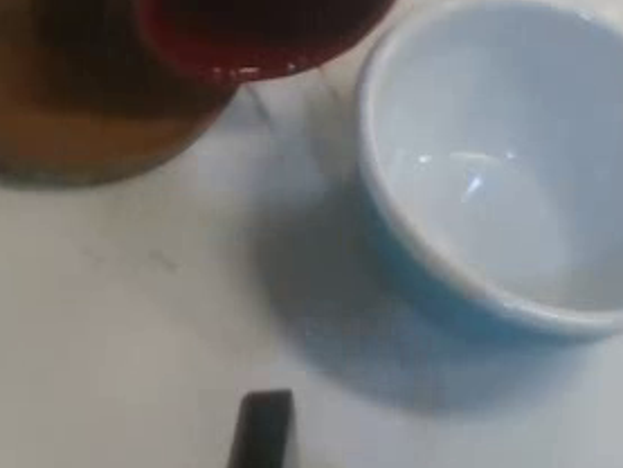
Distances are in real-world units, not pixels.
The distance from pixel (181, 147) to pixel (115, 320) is 74 mm.
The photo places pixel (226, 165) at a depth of 525 mm.
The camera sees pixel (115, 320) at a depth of 478 mm.
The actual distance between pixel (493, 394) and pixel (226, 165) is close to 134 mm.
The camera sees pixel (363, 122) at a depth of 468 mm.
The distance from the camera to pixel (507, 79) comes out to 533 mm.
